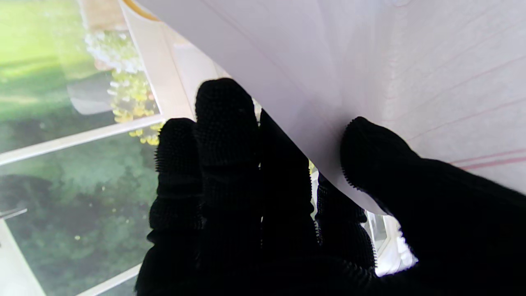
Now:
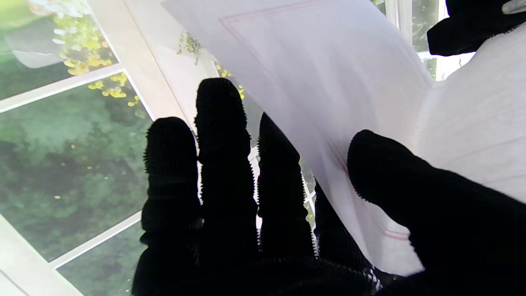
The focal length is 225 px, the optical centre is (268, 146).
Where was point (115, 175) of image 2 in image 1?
[136, 219]
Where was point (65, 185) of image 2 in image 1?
[88, 226]
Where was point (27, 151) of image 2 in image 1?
[61, 190]
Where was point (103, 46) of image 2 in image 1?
[149, 98]
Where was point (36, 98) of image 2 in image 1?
[81, 141]
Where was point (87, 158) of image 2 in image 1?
[114, 201]
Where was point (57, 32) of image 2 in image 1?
[112, 84]
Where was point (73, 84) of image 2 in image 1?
[117, 130]
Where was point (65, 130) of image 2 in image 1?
[100, 172]
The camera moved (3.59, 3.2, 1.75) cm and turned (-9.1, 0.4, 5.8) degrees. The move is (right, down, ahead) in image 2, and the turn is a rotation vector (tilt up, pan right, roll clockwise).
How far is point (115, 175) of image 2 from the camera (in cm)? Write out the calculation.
Same point in image 1: (136, 219)
Lens distortion: small
With the camera's turn undone = (136, 219) rotated by (9.1, -0.4, -5.8) degrees = (145, 194)
Shift in x = 145 - 115 = 30 px
Pixels from centre = 145 - 268 = -123 px
Depth = (focal length * move right - pixels from centre * move ahead) / shift = (225 * 3.59 - (-123) * 1.75) / 30 = (807.75 - (-215.25)) / 30 = 1023 / 30 = 34.1 cm
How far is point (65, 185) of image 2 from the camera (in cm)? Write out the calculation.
Same point in image 1: (88, 226)
Lens distortion: small
With the camera's turn undone = (88, 226) rotated by (9.1, -0.4, -5.8) degrees = (101, 205)
Shift in x = 101 - 65 = 36 px
Pixels from centre = 101 - 268 = -167 px
Depth = (focal length * move right - pixels from centre * move ahead) / shift = (225 * 3.59 - (-167) * 1.75) / 36 = (807.75 - (-292.25)) / 36 = 1100 / 36 = 30.6 cm
